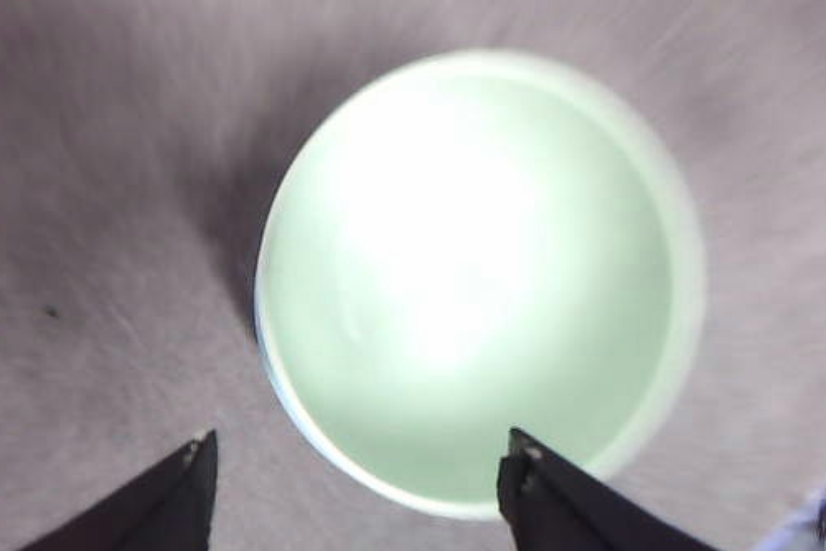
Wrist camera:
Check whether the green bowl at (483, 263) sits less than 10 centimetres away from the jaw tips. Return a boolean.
false

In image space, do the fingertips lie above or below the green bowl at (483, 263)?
below

